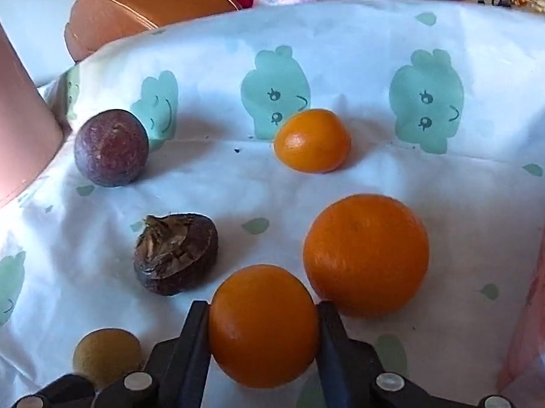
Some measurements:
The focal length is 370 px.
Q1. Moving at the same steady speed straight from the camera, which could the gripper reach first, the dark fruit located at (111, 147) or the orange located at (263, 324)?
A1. The orange

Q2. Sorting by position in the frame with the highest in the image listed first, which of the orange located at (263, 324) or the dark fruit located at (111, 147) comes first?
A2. The dark fruit

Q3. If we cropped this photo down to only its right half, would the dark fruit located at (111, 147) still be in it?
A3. No

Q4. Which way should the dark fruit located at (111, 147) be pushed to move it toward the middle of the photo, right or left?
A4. Right

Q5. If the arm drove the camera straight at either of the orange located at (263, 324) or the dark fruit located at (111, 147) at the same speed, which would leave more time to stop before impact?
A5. The dark fruit

